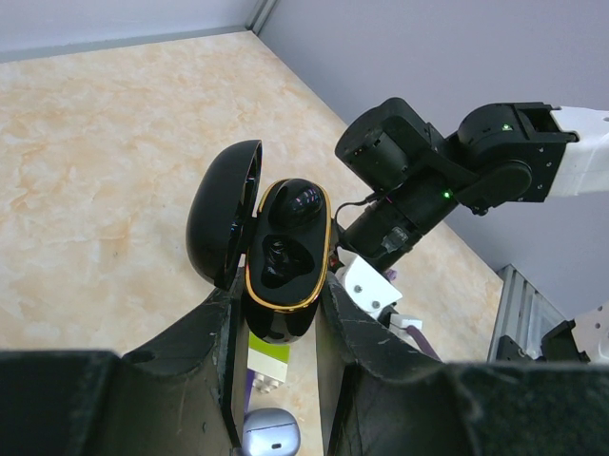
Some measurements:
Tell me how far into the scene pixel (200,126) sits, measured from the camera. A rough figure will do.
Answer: around 22 inches
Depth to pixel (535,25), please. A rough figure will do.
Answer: around 26 inches
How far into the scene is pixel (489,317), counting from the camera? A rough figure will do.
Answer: around 28 inches
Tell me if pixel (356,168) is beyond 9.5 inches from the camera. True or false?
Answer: true
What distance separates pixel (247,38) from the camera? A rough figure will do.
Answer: around 32 inches
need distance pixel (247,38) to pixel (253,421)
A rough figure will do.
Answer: around 28 inches
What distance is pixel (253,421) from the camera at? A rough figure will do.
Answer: around 14 inches
